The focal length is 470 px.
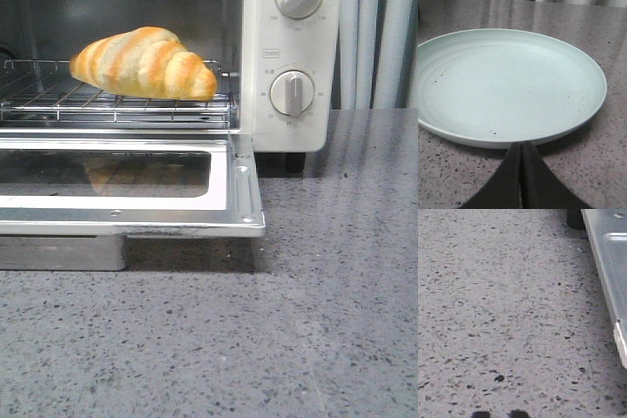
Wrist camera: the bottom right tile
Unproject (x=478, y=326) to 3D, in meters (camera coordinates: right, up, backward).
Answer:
(-0.021, -0.006, -0.226)

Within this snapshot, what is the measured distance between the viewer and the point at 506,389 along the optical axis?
192 mm

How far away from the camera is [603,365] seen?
0.206 m

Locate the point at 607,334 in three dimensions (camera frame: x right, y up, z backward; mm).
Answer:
(40, -10, -224)

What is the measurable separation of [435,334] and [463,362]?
0.024 meters

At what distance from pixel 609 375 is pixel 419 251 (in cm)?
14.5

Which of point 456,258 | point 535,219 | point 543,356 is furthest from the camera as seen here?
point 535,219

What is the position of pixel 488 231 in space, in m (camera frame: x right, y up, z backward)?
(-0.022, 0.054, -0.314)

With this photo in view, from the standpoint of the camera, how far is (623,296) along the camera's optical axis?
0.599ft

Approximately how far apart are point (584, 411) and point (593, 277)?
0.103m

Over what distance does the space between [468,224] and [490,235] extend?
0.075 feet

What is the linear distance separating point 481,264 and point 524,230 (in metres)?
0.053

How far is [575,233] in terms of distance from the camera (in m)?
0.314

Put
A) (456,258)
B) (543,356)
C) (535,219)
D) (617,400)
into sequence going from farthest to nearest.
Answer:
(535,219)
(456,258)
(543,356)
(617,400)

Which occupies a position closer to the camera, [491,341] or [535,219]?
[491,341]

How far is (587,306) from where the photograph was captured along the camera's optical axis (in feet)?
0.799

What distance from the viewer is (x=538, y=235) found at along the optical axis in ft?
1.018

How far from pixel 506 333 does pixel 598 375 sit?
0.048m

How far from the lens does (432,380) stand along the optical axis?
19.4 centimetres

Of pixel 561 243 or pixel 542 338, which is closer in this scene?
pixel 542 338

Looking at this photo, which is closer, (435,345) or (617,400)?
(617,400)

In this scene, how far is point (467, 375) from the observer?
0.198 meters

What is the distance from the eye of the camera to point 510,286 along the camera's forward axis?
257 millimetres
